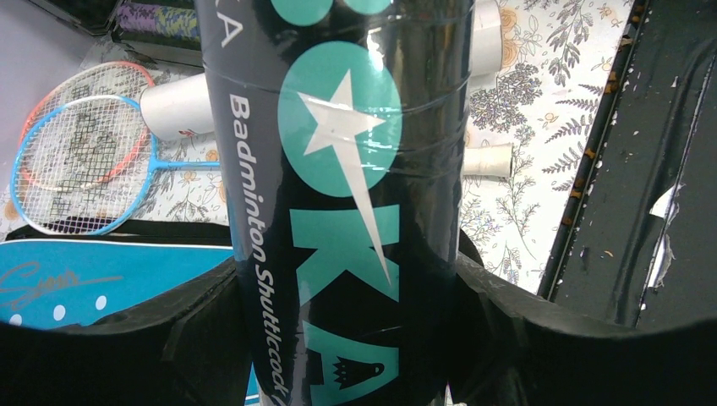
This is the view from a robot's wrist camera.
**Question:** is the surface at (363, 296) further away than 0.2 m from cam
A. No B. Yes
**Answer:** A

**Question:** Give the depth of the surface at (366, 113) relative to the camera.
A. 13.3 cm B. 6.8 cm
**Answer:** B

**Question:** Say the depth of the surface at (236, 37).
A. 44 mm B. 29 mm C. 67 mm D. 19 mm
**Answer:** C

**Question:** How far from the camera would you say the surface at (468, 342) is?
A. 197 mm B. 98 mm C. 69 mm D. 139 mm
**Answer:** B

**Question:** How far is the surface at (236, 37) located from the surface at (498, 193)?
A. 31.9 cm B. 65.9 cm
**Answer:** A

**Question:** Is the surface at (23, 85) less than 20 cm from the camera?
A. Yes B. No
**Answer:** B

